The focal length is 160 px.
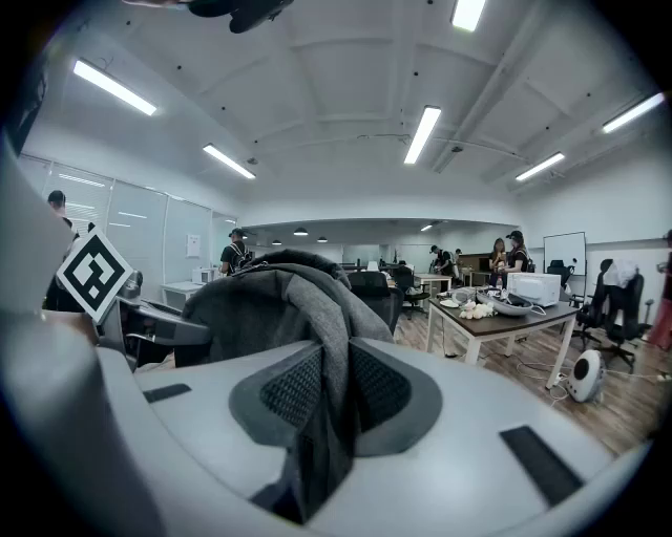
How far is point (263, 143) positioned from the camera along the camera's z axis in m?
3.069

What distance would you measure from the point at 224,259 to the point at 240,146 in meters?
3.012

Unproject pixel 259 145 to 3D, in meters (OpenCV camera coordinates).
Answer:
(-1.937, -2.883, 3.106)

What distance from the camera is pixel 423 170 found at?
370.6 cm

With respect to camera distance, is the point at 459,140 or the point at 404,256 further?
the point at 404,256

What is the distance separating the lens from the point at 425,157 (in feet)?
10.702

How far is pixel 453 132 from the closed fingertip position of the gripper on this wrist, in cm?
411.0

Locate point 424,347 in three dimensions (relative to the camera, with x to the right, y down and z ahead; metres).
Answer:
(1.262, 1.253, 2.014)

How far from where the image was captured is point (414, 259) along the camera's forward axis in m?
6.016

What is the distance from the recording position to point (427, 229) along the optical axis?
589.7 centimetres

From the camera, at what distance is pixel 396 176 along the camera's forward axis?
3.837 metres

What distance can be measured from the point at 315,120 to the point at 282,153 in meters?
1.377

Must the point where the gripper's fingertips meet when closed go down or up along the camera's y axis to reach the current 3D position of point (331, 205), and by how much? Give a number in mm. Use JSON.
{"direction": "up", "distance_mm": 1624}

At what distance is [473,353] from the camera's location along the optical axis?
0.749m

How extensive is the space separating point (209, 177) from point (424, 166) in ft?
18.705

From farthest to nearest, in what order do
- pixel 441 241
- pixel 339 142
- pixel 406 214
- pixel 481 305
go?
pixel 441 241
pixel 406 214
pixel 339 142
pixel 481 305

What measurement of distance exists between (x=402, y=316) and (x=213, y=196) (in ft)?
18.541

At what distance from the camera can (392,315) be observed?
3.676 ft

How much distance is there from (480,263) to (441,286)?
251.7 cm

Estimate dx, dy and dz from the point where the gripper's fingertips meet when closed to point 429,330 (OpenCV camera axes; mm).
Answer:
(1007, 697, 1426)

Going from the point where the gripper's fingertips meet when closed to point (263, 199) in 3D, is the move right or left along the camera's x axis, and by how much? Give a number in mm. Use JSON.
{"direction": "left", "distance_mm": 2330}

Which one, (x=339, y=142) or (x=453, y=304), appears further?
(x=339, y=142)

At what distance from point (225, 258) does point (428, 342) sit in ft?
9.728

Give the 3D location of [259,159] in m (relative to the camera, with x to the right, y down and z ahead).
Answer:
(-2.111, -2.752, 3.527)

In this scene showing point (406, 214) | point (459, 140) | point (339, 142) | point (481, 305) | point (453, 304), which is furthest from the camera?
point (406, 214)

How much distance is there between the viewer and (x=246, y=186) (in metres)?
4.466

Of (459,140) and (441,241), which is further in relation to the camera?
(441,241)
